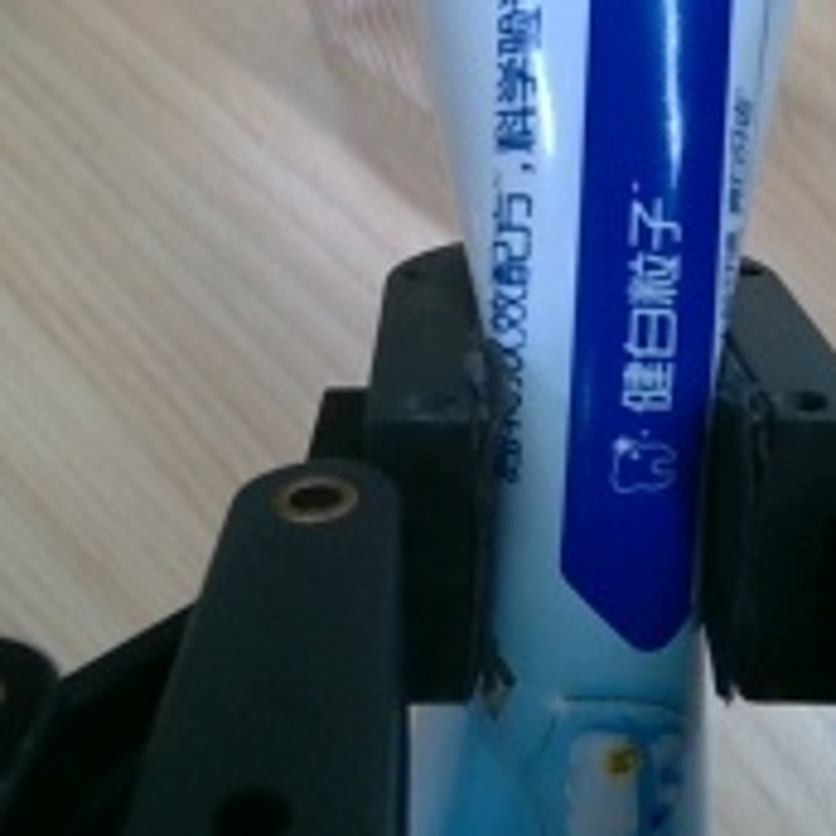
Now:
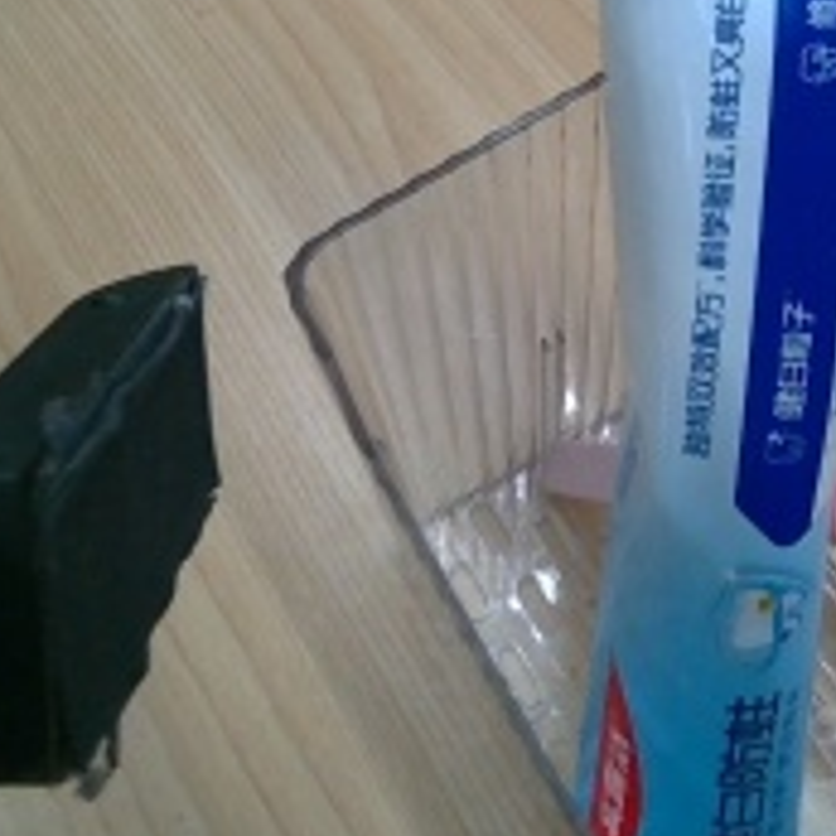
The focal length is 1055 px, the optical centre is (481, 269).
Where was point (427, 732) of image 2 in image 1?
[352, 120]
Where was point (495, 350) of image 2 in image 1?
out of view
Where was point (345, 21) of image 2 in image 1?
out of view
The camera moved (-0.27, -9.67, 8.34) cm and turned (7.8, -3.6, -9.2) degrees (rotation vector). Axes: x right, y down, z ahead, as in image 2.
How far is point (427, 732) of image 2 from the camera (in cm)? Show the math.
Same point in image 1: (352, 120)
Lens distortion: small
Without the rotation = (352, 120) rotated by (-7.8, 3.6, 9.2) degrees = (433, 251)
Disparity in y = 251 − 732 = -481 px
Pixels from centre = 251 − 269 = -18 px
Depth = (focal length × move down − pixels from centre × move ahead) / disparity = (1055 × (-9.67) − (-18) × 8.34) / (-481) = (-10201.85 − (-150.12)) / (-481) = -10051.73 / (-481) = 20.9 cm
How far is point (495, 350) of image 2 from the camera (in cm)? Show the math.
Same point in image 1: out of view, so can't triangulate
Estimated depth ≈ 19.0 cm
